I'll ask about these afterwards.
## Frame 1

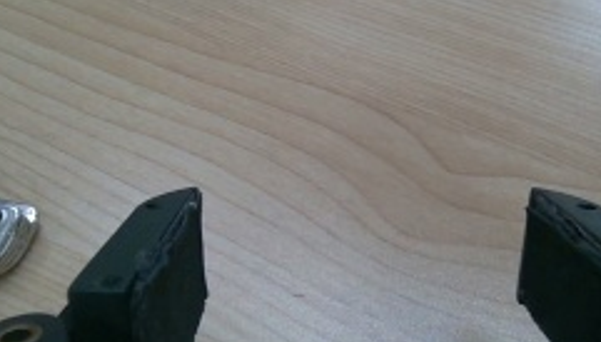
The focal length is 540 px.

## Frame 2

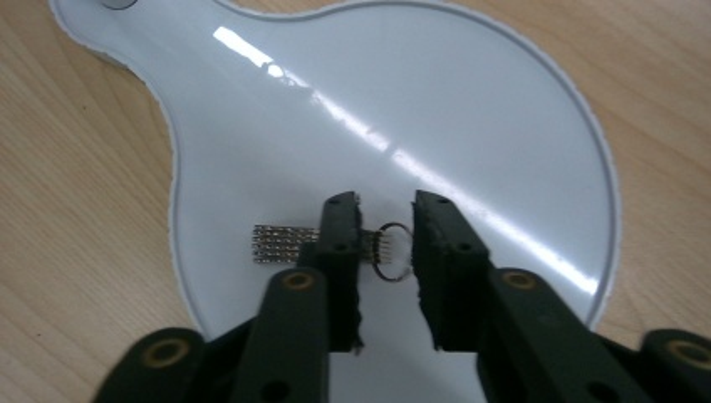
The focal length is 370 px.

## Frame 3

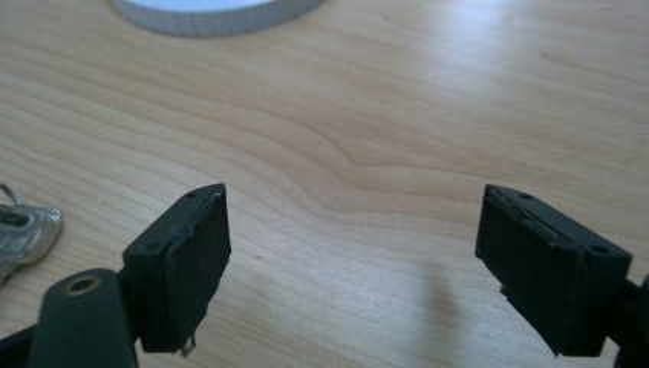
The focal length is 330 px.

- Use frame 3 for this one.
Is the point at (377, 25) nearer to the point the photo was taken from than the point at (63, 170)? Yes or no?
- no
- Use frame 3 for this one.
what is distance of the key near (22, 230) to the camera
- about 12.0 centimeters
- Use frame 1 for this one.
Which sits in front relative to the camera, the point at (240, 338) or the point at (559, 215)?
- the point at (559, 215)
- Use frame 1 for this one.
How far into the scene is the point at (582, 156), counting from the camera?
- about 15.4 centimeters
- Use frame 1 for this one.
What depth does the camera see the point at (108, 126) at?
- about 18.2 centimeters
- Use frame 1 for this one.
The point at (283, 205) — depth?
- about 15.6 centimeters
